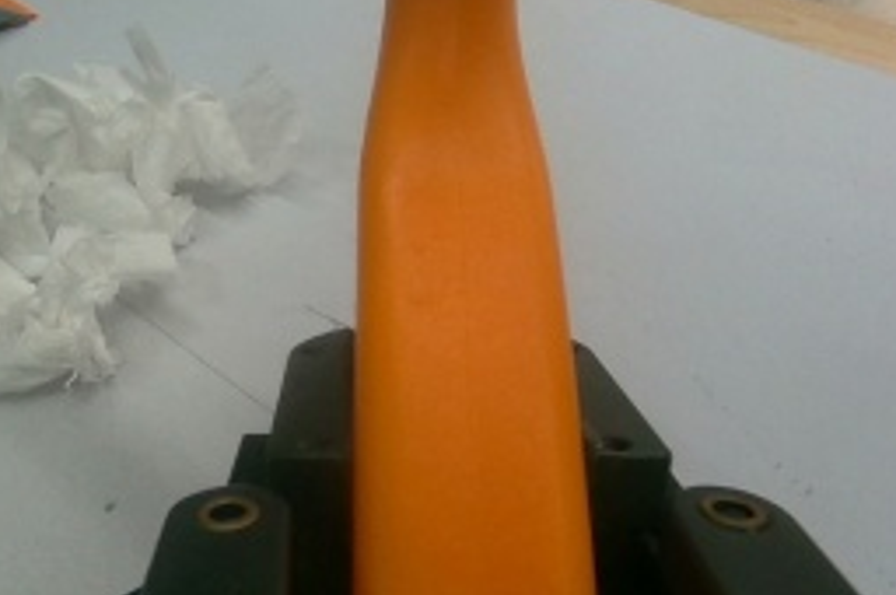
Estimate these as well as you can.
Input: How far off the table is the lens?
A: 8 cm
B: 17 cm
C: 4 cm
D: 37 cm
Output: B
